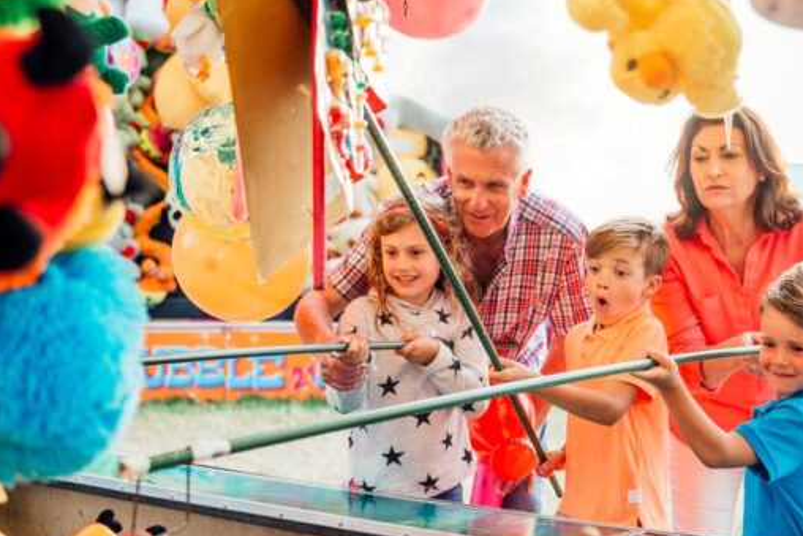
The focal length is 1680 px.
Is the woman with brown hair more distant from the camera than 2 metres? Write 1 for yes and 0 for no.
1
From where the camera is, is the point at (517, 430) the more distant one compared to the point at (43, 212)? Write 1 for yes and 0 for no.
1
The point at (459, 335) — depth?
4.28 metres
How far does the camera sit from the point at (639, 497)?
3.96 metres
What is the distance between the woman with brown hair at (729, 285) and the point at (43, 212), measured point to point?
2.61 metres
